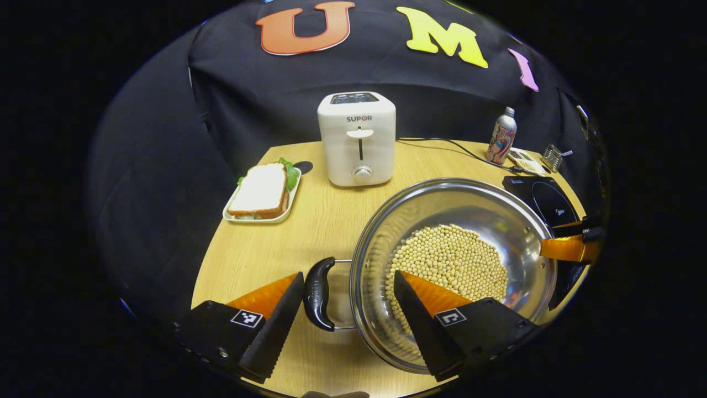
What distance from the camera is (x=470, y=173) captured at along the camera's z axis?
317 millimetres

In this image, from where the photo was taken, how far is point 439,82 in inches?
14.42

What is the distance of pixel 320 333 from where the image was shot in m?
0.14

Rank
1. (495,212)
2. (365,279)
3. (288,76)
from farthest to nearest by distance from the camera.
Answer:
(288,76), (495,212), (365,279)

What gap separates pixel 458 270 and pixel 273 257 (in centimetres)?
23.7

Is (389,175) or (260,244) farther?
(389,175)

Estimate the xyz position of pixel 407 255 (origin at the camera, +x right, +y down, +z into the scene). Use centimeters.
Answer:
(6.6, 7.3, 20.1)

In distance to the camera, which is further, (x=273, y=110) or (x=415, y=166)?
(x=273, y=110)

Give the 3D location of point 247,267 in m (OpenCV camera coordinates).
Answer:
(-0.144, 0.100, 0.195)

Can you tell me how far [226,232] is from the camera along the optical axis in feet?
0.79

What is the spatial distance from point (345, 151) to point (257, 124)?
1.349ft

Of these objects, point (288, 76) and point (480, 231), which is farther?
point (288, 76)

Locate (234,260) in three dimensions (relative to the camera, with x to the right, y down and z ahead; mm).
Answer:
(-172, 95, 202)

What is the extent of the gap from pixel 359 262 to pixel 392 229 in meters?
0.07

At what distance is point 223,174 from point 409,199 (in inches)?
23.55

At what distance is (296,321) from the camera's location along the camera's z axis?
0.477 ft

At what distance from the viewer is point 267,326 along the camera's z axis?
6.1 cm

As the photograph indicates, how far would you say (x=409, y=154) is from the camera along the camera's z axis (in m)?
0.38

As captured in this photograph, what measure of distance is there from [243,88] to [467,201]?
64.4 centimetres

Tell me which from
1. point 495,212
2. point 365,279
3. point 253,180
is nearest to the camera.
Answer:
point 365,279

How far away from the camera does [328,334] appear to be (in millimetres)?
135

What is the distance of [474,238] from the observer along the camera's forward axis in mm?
202

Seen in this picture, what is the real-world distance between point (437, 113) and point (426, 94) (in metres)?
0.08
